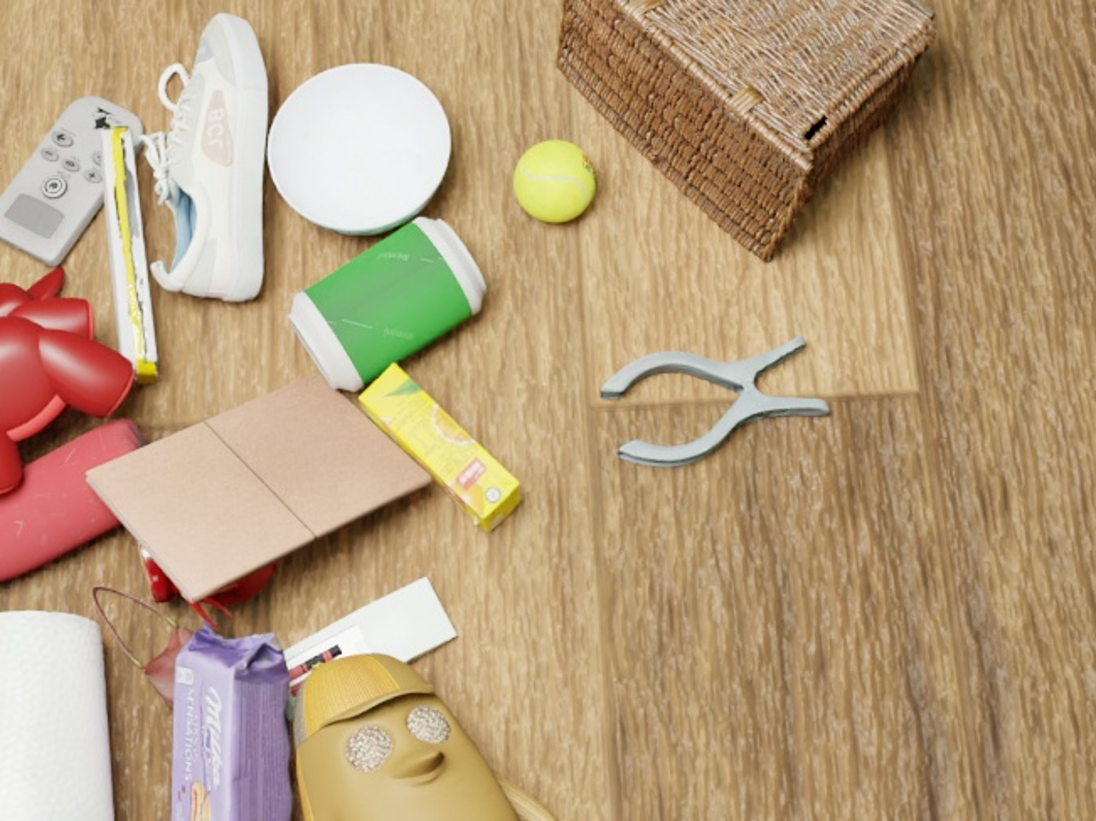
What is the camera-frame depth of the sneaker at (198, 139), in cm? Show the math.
Edges: (216, 14), (205, 298)
Real span across the line of sight ≈ 22.8 cm
Span in pixels = √((216 − 205)² + (298 − 14)²) = 284 px
Focal length ≈ 1540 px
Depth = focal length × real span / span in pixels = 1540 × 22.8 / 284 = 123.6 cm
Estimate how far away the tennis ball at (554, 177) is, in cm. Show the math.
Edges: (511, 183), (597, 183)
Real span across the line of sight ≈ 6.8 cm
Span in pixels = 597 − 511 = 86 px
Depth = focal length × real span / span in pixels = 1540 × 6.8 / 86 = 121.8 cm
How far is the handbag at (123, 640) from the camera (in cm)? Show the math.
Edges: (91, 589), (175, 682)
Real span across the line of sight ≈ 9.4 cm
Span in pixels = √((175 − 91)² + (682 − 589)²) = 125 px
Depth = focal length × real span / span in pixels = 1540 × 9.4 / 125 = 115.8 cm
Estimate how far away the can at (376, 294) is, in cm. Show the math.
Edges: (309, 355), (468, 250)
Real span across the line of sight ≈ 14.7 cm
Span in pixels = √((468 − 309)² + (355 − 250)²) = 191 px
Depth = focal length × real span / span in pixels = 1540 × 14.7 / 191 = 118.5 cm
